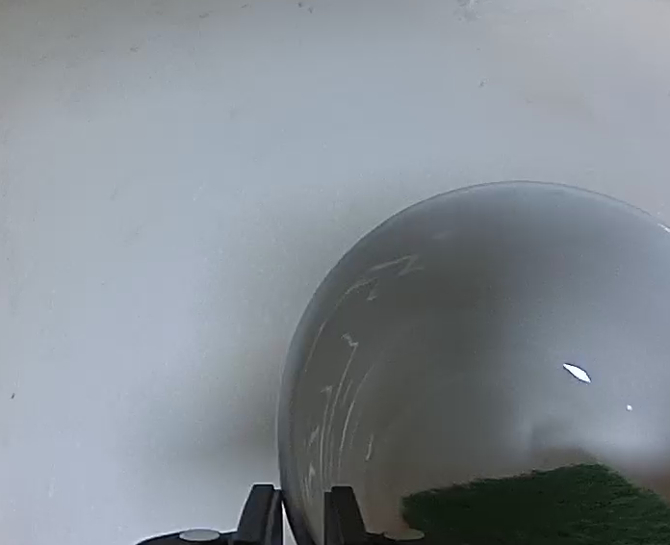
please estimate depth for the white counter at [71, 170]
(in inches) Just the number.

11.9

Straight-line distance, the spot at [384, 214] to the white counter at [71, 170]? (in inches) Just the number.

5.4

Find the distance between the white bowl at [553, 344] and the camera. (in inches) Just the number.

8.2

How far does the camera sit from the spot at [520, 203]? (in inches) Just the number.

7.8

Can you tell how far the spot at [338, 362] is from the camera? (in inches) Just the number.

7.1

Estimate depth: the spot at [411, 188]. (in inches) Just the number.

12.3

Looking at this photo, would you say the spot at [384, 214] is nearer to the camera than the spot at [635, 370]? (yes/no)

No.

